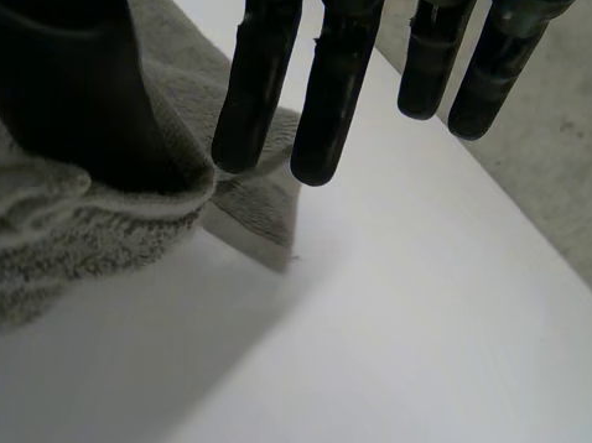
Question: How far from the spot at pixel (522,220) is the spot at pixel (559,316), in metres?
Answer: ~0.156 metres

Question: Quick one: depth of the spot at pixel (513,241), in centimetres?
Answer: ~56.6 centimetres

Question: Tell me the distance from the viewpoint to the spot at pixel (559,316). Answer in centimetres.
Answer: ~52.0 centimetres

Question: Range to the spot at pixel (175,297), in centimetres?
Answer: ~21.8 centimetres

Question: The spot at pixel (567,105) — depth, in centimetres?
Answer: ~60.2 centimetres

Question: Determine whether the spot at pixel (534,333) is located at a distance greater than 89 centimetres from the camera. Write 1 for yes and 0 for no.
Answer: 0

